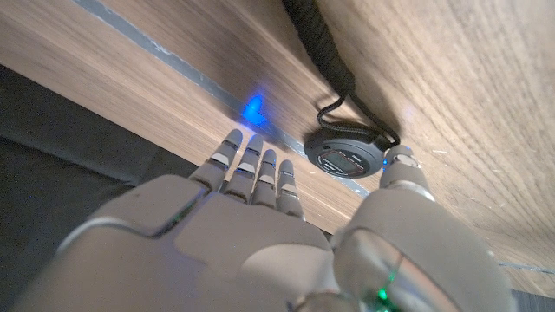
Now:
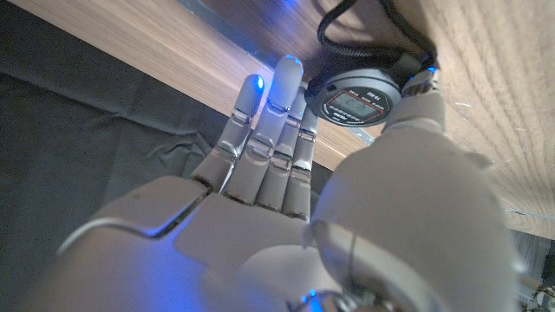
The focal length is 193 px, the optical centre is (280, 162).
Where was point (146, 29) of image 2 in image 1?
[171, 112]
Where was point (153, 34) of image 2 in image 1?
[176, 115]
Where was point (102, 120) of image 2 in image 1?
[114, 191]
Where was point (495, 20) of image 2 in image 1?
[437, 86]
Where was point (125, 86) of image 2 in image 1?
[141, 160]
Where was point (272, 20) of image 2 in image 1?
[274, 98]
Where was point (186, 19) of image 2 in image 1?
[206, 102]
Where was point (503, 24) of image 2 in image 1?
[444, 89]
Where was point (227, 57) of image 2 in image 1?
[236, 129]
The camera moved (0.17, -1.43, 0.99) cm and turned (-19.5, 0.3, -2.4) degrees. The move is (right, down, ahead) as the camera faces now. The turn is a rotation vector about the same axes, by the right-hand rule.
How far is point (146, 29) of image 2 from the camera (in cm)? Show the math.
Match in image 1: (171, 112)
Lens distortion: small, but non-square pixels can throw off triangulation
Depth by eye ≈ 17.5 cm
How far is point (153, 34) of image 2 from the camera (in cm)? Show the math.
Match in image 1: (176, 115)
Lens distortion: small, but non-square pixels can throw off triangulation
Depth by eye ≈ 17.7 cm
